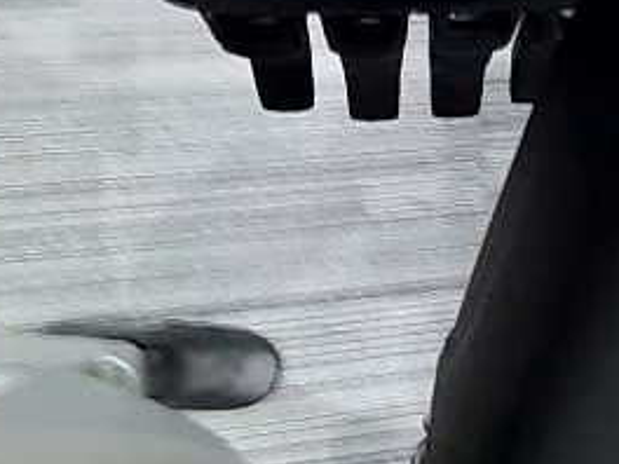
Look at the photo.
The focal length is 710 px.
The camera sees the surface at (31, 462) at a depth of 180 mm.
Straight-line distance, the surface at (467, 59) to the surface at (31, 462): 136 mm.
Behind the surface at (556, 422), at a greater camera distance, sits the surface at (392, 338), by 557 mm.
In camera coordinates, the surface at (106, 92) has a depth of 624 mm.
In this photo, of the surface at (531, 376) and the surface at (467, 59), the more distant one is the surface at (467, 59).
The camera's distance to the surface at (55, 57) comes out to 625 mm.
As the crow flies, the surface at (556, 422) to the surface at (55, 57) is 628 mm.
